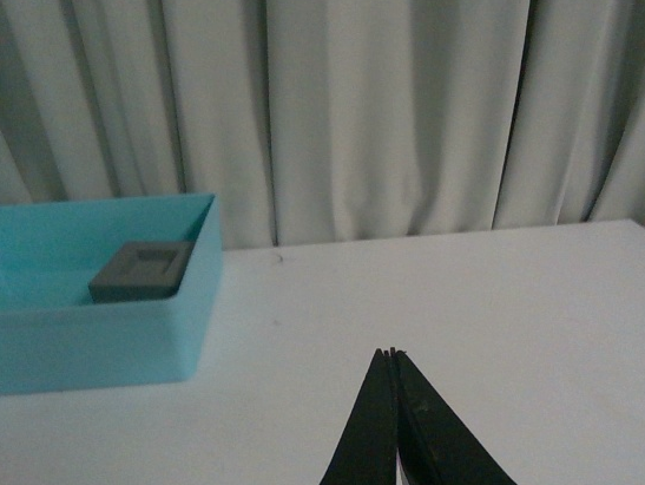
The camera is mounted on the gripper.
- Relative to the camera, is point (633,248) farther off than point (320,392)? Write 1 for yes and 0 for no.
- 1
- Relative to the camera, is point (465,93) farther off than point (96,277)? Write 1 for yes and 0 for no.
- 1
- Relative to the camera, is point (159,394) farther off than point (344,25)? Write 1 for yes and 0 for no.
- 0
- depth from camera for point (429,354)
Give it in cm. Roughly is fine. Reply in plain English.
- I'd say 49 cm.
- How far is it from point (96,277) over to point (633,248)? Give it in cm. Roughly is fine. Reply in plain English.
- Close to 70 cm.
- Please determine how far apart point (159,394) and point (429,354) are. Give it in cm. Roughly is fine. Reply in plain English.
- Close to 27 cm.
